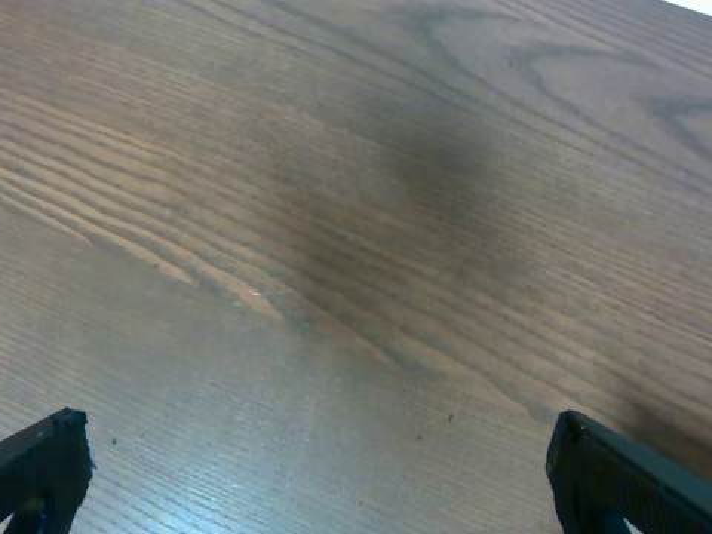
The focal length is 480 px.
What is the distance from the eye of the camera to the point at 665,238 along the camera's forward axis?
1.140ft

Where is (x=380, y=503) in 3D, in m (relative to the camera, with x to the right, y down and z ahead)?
(0.013, 0.137, 0.279)

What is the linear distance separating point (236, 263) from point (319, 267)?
0.176 feet

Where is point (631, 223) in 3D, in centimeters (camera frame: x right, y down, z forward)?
(18.8, -3.0, 34.8)

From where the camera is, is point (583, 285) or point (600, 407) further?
point (583, 285)

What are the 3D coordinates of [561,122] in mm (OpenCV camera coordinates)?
(148, -105, 364)

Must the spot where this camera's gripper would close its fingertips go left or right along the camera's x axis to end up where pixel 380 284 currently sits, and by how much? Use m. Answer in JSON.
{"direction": "right", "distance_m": 0.025}

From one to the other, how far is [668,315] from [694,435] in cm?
7.5

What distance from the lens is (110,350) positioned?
0.282 meters

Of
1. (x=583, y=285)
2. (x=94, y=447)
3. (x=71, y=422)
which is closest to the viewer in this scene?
(x=71, y=422)

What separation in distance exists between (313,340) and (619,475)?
0.772 feet

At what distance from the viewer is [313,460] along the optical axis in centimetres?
28.1

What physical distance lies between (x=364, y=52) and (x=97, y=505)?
13.70 inches

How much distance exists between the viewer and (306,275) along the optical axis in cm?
31.0

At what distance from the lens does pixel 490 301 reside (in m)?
0.320

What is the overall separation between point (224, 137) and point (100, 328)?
15.2cm

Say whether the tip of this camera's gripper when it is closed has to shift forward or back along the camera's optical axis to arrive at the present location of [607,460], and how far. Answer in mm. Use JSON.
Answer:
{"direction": "back", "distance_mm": 18}

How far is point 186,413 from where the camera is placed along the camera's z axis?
27.9cm

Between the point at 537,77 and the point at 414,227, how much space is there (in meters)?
0.157

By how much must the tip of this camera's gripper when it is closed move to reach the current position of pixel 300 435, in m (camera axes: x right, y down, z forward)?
(-0.024, 0.066, 0.189)

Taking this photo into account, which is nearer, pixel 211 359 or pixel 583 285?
pixel 211 359

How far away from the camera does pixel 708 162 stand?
368 millimetres

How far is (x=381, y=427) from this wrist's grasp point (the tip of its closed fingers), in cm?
20.7

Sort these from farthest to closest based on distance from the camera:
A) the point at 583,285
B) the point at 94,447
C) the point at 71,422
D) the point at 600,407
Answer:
the point at 583,285
the point at 600,407
the point at 94,447
the point at 71,422

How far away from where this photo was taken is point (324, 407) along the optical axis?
290 mm

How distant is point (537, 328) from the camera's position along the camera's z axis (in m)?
0.319

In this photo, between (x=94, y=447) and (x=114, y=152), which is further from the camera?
(x=114, y=152)
